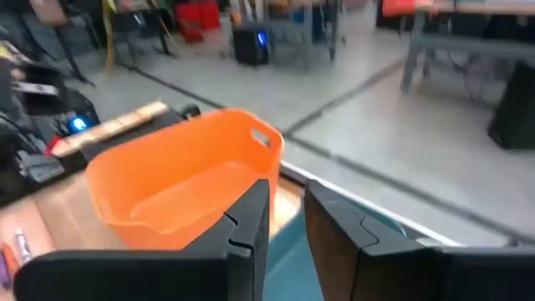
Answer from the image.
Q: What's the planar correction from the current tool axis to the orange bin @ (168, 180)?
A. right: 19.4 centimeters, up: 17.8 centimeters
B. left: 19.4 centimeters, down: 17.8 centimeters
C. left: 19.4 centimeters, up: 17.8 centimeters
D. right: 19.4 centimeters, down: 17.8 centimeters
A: B
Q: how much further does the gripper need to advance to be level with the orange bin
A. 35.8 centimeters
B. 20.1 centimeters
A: A
